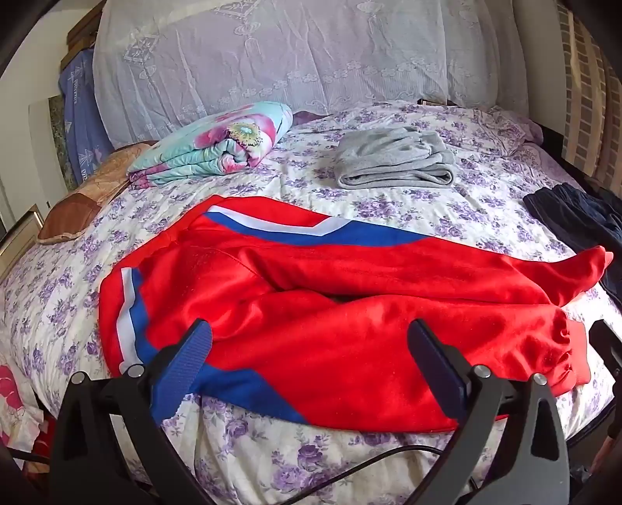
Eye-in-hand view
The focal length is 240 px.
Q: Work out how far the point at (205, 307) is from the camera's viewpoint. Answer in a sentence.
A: The point at (205, 307) sits about 19 cm away.
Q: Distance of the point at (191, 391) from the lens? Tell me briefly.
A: 16 cm from the camera.
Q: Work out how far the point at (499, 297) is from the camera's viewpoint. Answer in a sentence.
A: That's 17 cm.
